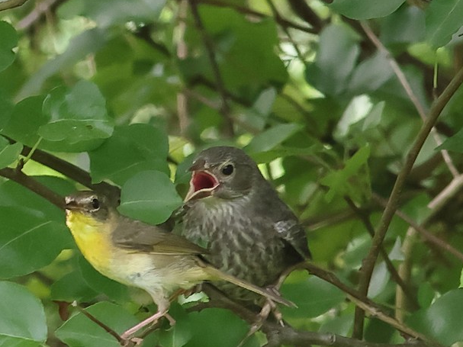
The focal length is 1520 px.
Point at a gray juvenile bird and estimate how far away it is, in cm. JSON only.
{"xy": [240, 219], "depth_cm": 86.6}
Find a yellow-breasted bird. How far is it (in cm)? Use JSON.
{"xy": [141, 255], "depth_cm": 74.9}
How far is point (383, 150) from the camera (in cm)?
96.5
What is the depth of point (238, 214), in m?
0.870
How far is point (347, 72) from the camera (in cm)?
88.9
